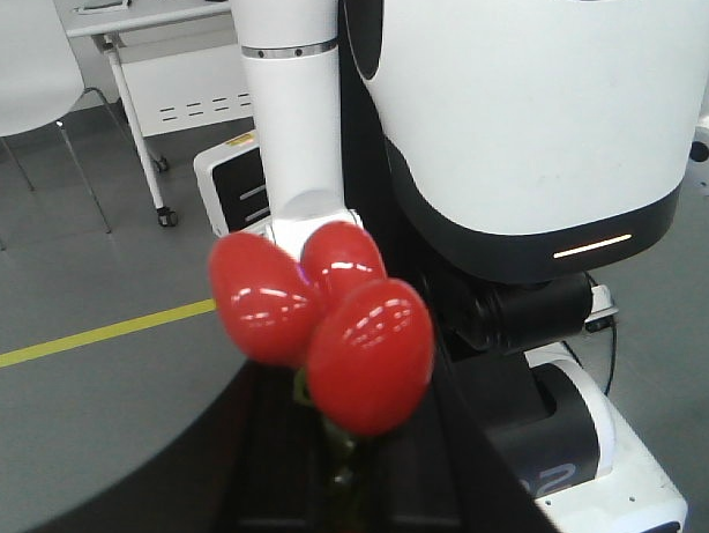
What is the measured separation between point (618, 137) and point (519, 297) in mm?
237

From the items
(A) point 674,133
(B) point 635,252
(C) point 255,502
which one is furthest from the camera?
(B) point 635,252

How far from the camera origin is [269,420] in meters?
0.09

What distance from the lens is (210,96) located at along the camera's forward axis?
2186mm

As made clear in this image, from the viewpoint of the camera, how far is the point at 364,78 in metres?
0.51

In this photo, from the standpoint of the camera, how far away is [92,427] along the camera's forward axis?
1488mm

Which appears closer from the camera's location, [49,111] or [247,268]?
[247,268]

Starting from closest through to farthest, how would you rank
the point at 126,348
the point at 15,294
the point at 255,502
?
1. the point at 255,502
2. the point at 126,348
3. the point at 15,294

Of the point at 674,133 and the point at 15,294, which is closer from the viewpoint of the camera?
the point at 674,133

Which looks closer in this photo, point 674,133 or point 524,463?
point 674,133

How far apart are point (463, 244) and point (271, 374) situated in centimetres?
43.2

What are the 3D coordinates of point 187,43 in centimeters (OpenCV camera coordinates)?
(-61.0, -81.5, 205.5)

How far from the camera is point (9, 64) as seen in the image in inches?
86.16

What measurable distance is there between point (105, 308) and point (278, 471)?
6.441ft

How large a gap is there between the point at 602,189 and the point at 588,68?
0.11m

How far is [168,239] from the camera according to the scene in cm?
215.8

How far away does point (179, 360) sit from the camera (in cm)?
164.3

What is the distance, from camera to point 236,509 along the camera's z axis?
0.251 feet

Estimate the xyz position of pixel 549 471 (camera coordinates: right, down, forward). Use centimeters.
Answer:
(28.0, 29.4, 84.1)

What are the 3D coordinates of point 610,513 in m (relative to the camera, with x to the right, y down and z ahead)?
(0.371, 0.359, 0.854)

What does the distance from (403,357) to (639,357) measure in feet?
5.13

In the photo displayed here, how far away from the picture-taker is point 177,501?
71mm

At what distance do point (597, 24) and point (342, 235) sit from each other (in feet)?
1.23
